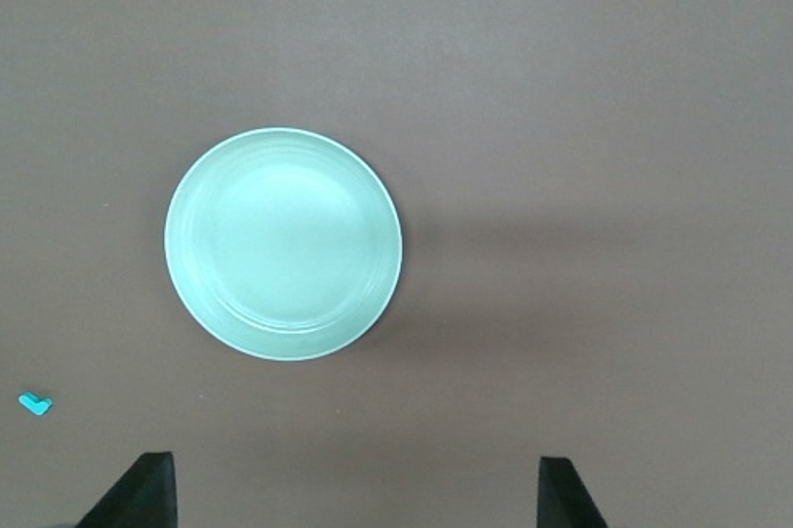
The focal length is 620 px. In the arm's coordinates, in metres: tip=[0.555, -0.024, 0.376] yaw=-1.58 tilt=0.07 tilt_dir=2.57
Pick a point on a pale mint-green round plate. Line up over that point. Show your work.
Pale mint-green round plate: at (284, 252)
Where the gripper would land: (402, 245)
Offset right in the picture ≈ -0.103 m
Offset up in the picture ≈ -0.009 m
Picture right, in the arm's axes = (cos(yaw), sin(yaw)) = (cos(-1.58), sin(-1.58)) = (-0.009, -1.000)
Picture up, in the arm's axes = (-sin(yaw), cos(yaw)) = (1.000, -0.009)
Move = offset right × picture right + offset up × picture up = -0.103 × (-0.009, -1.000) + (-0.009) × (1.000, -0.009) = (-0.008, 0.103) m
New position = tip + move = (0.555, -0.024) + (-0.008, 0.103) = (0.547, 0.079) m
Distance to move = √((-0.008)² + 0.103²) = 0.103 m
Lined up before moving (within 0.02 m)? 0.103 ≥ 0.02, so no
